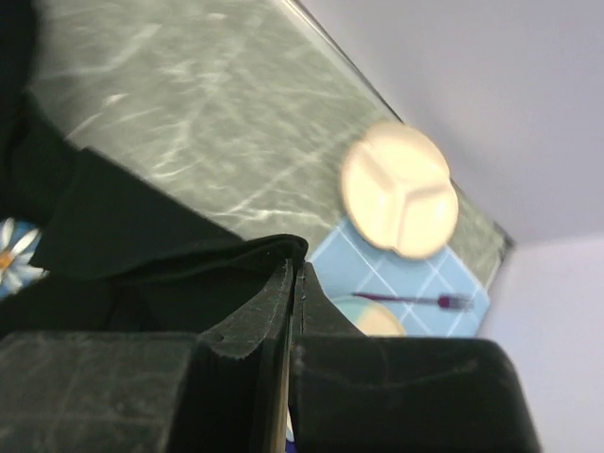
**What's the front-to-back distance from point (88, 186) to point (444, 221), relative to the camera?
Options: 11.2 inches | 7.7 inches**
7.7 inches

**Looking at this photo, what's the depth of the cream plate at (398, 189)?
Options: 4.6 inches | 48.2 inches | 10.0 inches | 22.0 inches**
22.0 inches

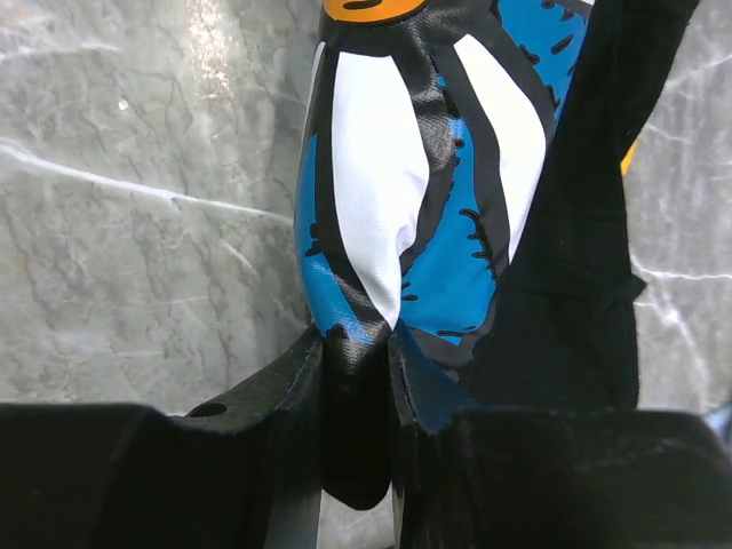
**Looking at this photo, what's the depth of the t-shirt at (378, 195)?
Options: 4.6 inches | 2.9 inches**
4.6 inches

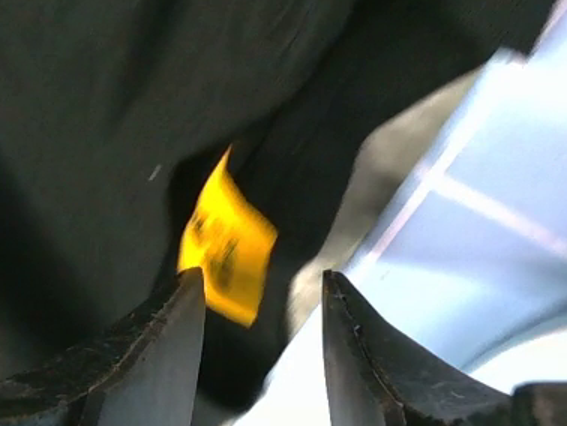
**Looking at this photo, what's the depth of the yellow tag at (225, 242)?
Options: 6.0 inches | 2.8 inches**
6.0 inches

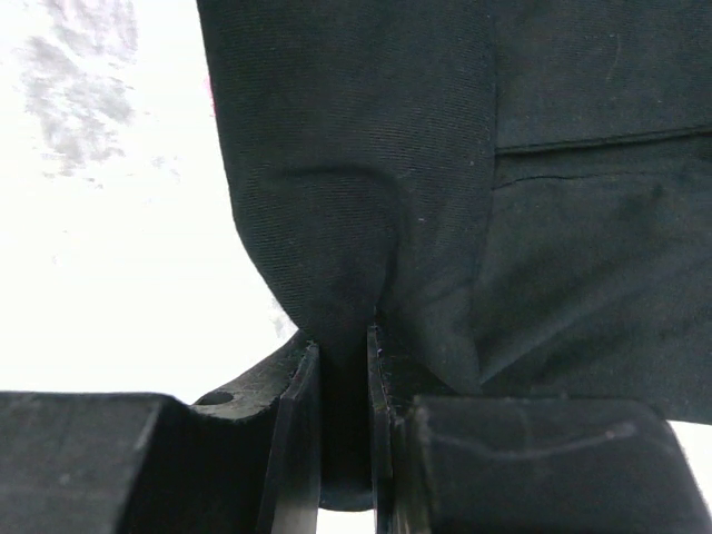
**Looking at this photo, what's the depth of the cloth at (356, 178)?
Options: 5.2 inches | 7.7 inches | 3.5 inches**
5.2 inches

